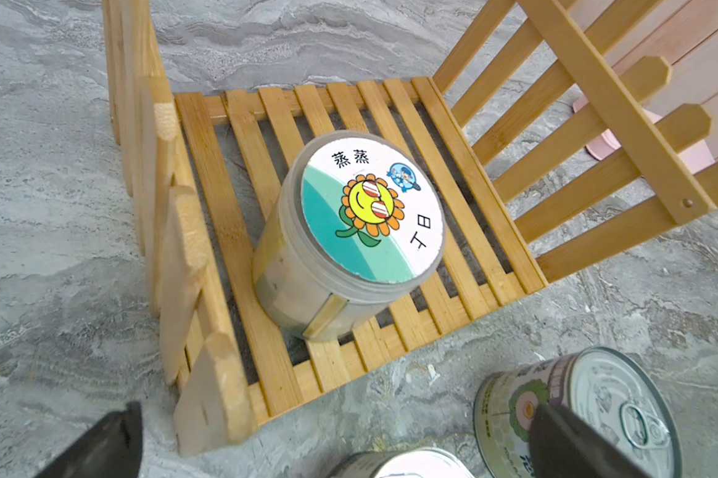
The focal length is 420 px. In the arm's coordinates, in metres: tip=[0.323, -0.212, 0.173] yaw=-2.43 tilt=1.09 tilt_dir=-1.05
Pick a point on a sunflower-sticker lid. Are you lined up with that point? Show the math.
Sunflower-sticker lid: at (368, 195)
Where the gripper would land, going straight down: (233, 457)
Offset right in the picture ≈ 0.036 m
Offset up in the picture ≈ 0.097 m
Picture right, in the arm's axes = (cos(yaw), sin(yaw)) = (cos(-2.43), sin(-2.43)) = (-0.757, -0.653)
Picture up, in the arm's axes = (-sin(yaw), cos(yaw)) = (0.653, -0.757)
Move = offset right × picture right + offset up × picture up = 0.036 × (-0.757, -0.653) + 0.097 × (0.653, -0.757) = (0.036, -0.097) m
Target = tip + move = (0.323, -0.212) + (0.036, -0.097) = (0.359, -0.309) m
Distance to move = √(0.036² + (-0.097)²) = 0.103 m
Lined up (within 0.02 m)? 0.103 ≥ 0.02, so no
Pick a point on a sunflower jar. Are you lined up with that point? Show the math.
Sunflower jar: at (352, 241)
Where the gripper would land, going straight down: (233, 457)
Offset right in the picture ≈ 0.027 m
Offset up in the picture ≈ 0.073 m
Picture right, in the arm's axes = (cos(yaw), sin(yaw)) = (cos(-2.43), sin(-2.43)) = (-0.757, -0.653)
Picture up, in the arm's axes = (-sin(yaw), cos(yaw)) = (0.653, -0.757)
Move = offset right × picture right + offset up × picture up = 0.027 × (-0.757, -0.653) + 0.073 × (0.653, -0.757) = (0.027, -0.073) m
Target = tip + move = (0.323, -0.212) + (0.027, -0.073) = (0.350, -0.285) m
Distance to move = √(0.027² + (-0.073)²) = 0.078 m
Lined up (within 0.02 m)? 0.078 ≥ 0.02, so no
